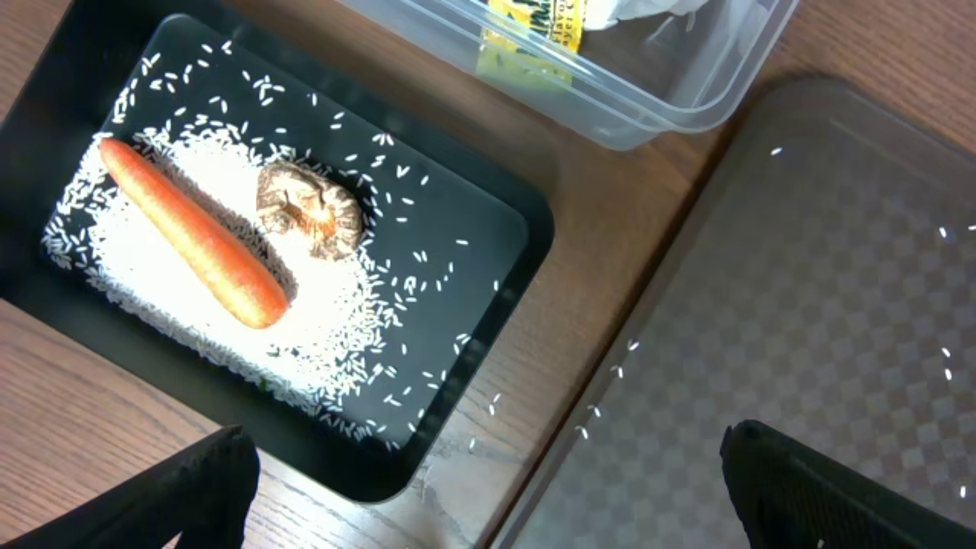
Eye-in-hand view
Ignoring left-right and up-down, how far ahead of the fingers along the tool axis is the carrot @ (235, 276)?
16.3 cm
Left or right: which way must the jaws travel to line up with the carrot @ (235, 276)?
left
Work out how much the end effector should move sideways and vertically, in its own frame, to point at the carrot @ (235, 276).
left by 13.5 cm, down by 4.4 cm
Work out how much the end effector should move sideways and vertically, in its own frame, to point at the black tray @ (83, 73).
left by 22.4 cm, up by 5.3 cm
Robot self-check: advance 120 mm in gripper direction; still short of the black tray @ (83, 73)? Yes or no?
yes
